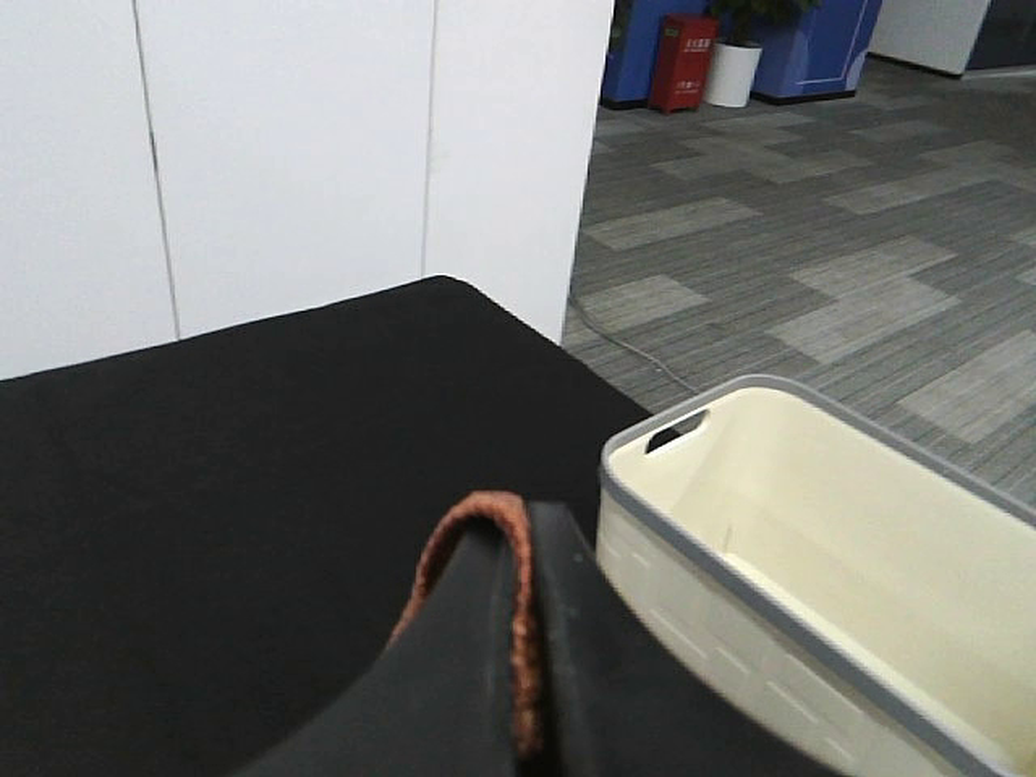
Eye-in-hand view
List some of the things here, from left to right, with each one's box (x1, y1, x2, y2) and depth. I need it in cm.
white plastic bin: [597, 376, 1036, 777], 74.2 cm
blue cabinet: [602, 0, 707, 107], 498.0 cm
white plant pot: [704, 42, 761, 107], 534.5 cm
green potted plant: [704, 0, 821, 107], 525.7 cm
blue cabinet: [753, 0, 881, 102], 558.4 cm

